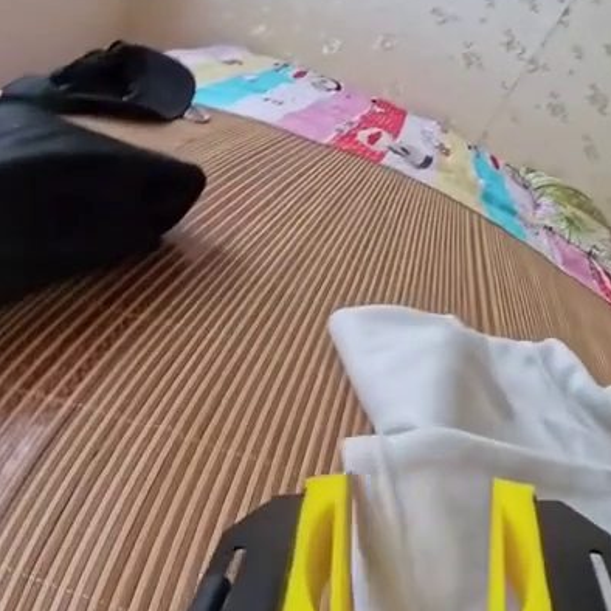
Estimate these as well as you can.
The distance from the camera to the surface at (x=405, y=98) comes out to 57.0 inches.
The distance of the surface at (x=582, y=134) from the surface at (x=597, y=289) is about 30.7 inches.
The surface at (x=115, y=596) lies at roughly 6.1 inches from the camera.
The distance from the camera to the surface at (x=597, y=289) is 32.5 inches.
